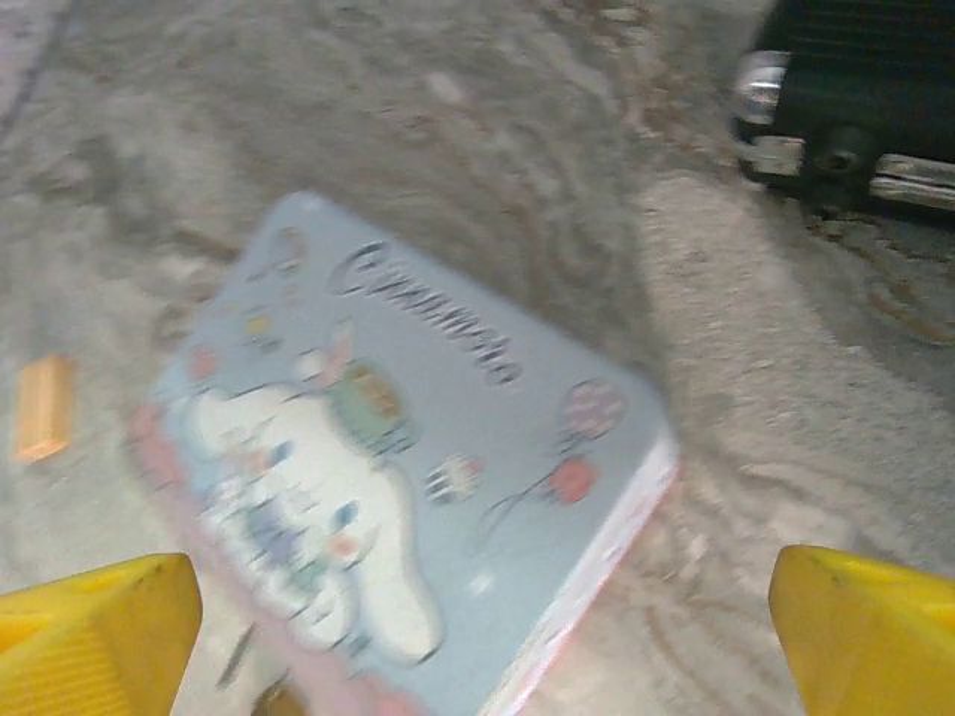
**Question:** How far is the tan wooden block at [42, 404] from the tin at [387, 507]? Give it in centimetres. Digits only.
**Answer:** 30.1

